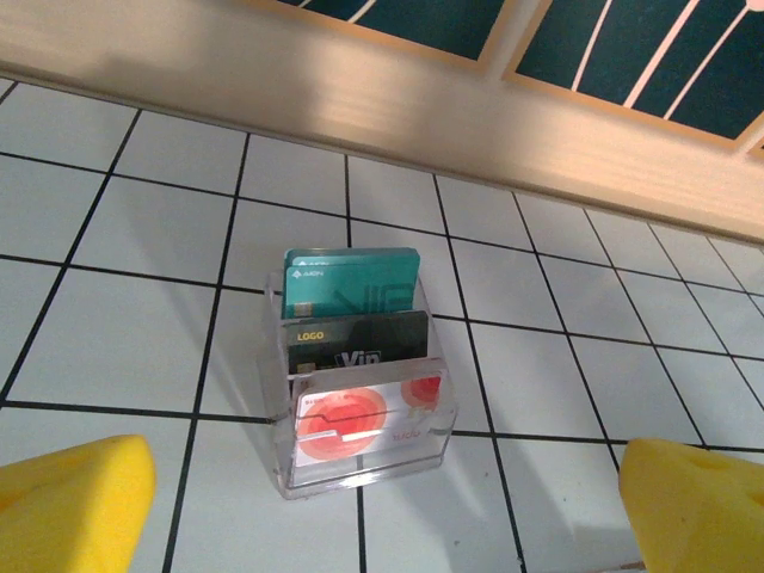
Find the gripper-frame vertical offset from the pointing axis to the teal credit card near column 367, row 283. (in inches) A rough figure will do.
It's 2 inches down.
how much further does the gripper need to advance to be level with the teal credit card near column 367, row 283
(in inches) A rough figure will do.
Roughly 8 inches ahead of the tips.
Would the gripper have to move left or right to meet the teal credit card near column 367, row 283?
That's left.
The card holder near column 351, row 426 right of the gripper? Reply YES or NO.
NO
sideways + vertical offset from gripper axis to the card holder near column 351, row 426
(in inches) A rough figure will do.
Move 1 inch left and 5 inches down.
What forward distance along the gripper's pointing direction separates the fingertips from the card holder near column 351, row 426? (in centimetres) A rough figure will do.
Roughly 14 centimetres.
